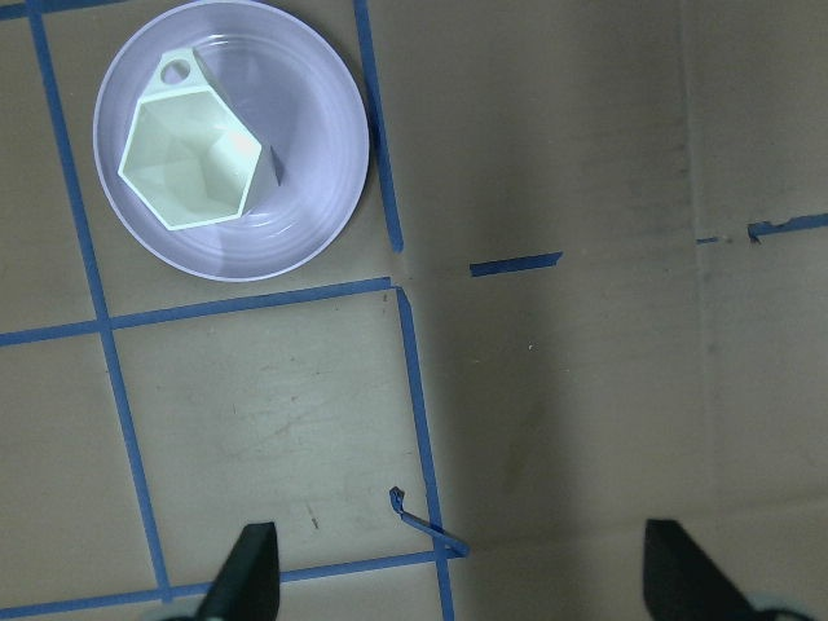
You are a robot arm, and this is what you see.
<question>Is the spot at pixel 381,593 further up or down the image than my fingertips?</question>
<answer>down</answer>
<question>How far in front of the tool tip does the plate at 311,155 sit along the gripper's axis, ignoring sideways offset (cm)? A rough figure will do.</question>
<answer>31 centimetres</answer>
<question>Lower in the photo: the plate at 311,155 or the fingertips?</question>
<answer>the fingertips</answer>
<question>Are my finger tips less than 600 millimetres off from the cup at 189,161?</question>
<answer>yes</answer>
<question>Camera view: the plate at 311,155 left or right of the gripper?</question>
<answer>left</answer>
